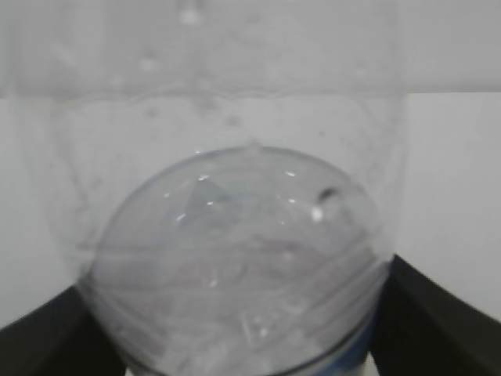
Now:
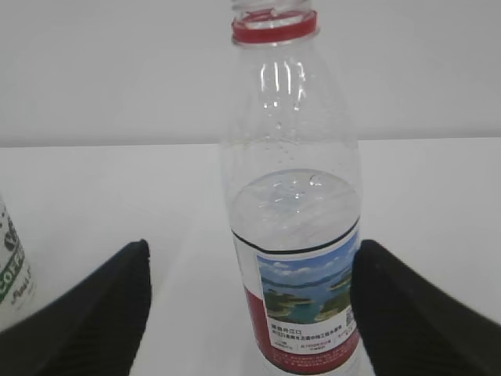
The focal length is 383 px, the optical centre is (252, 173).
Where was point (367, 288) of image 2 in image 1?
on the gripper
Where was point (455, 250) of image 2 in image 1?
[459, 242]
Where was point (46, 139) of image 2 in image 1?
out of view
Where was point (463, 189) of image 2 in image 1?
[463, 156]
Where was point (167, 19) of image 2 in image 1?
out of view
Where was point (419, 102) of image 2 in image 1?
[406, 42]
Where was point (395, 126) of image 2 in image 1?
[375, 74]
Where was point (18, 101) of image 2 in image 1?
out of view
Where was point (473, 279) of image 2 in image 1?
[488, 286]
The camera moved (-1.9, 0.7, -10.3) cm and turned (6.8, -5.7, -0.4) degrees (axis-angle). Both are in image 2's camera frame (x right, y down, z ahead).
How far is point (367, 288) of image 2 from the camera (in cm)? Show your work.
Match in image 1: it moves with the camera, so can't triangulate
Depth: about 10.6 cm
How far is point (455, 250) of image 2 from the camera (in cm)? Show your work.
Match in image 1: (459, 242)
Lens distortion: small
Without the rotation = (459, 242) rotated by (-6.8, 5.7, 0.4) degrees = (518, 298)
Shift in x = 518 - 455 = 63 px
Pixels from centre = 518 - 252 = 266 px
Depth = (focal length * move right - pixels from centre * move ahead) / shift = (383 * (-1.9) - 266 * (-10.3)) / 63 = (-727.7 - (-2739.8)) / 63 = 2012.1 / 63 = 31.9 cm
